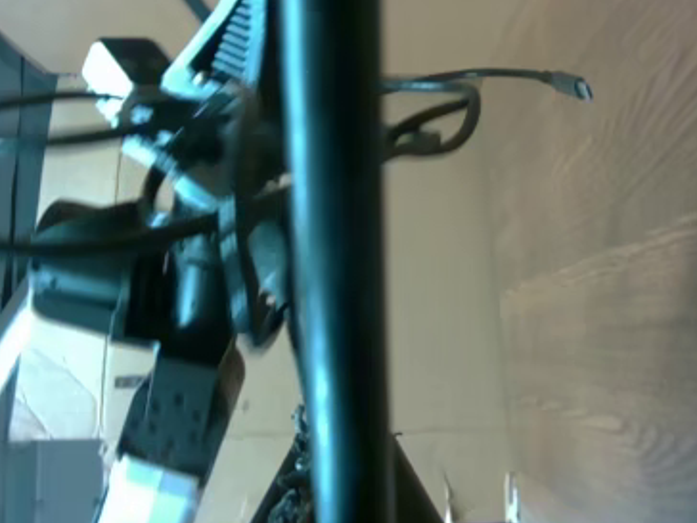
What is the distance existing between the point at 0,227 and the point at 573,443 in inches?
131.84

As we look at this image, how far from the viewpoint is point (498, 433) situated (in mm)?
1031

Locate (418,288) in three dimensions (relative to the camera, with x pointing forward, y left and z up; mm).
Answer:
(1069, -121, -45)

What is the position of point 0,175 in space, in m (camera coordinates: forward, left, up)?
(3.364, 1.875, 0.468)

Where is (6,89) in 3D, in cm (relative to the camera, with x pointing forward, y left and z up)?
(354.6, 195.9, 99.1)

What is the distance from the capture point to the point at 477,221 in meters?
1.090

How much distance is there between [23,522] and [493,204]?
3.039 metres

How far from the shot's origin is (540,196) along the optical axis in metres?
0.793

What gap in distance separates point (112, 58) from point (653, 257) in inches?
17.09

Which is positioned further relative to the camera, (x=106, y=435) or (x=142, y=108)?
(x=106, y=435)

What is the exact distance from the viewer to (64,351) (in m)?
1.062

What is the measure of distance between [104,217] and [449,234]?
79.5cm

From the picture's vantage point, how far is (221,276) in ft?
1.133

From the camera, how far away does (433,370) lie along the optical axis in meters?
1.046

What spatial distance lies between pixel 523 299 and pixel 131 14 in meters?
0.694

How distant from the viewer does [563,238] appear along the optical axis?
722 millimetres

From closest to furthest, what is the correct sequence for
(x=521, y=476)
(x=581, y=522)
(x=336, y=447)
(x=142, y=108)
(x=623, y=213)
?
1. (x=336, y=447)
2. (x=142, y=108)
3. (x=623, y=213)
4. (x=581, y=522)
5. (x=521, y=476)

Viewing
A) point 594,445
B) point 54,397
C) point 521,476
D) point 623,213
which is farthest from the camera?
point 54,397

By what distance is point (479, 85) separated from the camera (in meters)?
1.091

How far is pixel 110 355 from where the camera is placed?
106.0 cm

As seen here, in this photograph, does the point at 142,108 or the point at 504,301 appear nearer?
the point at 142,108

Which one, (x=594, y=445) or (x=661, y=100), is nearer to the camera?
(x=661, y=100)

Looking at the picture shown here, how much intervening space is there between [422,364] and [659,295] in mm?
575
